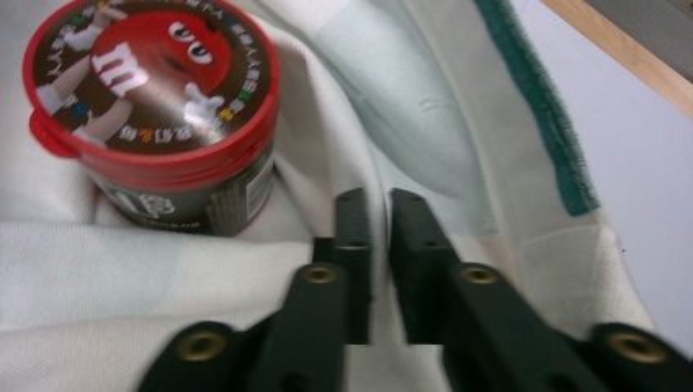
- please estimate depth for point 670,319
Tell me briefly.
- The distance from the camera to point 670,319 is 19.4 cm.
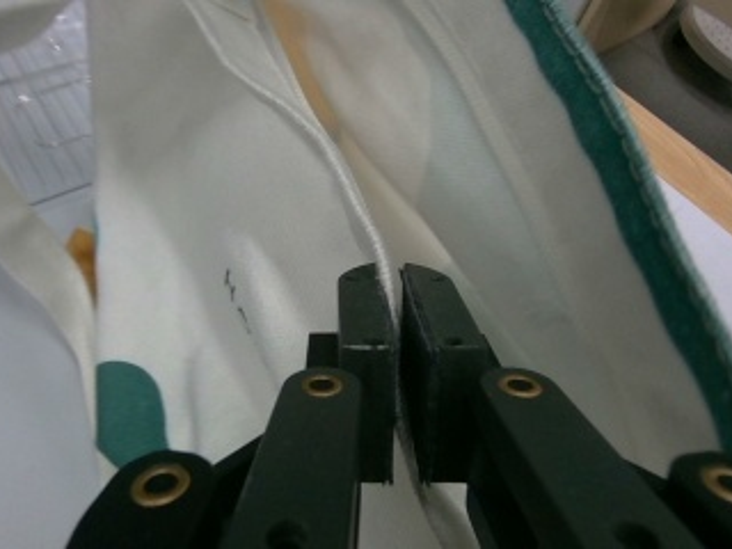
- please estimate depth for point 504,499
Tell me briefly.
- The distance from the camera to point 504,499 is 6.8 cm.
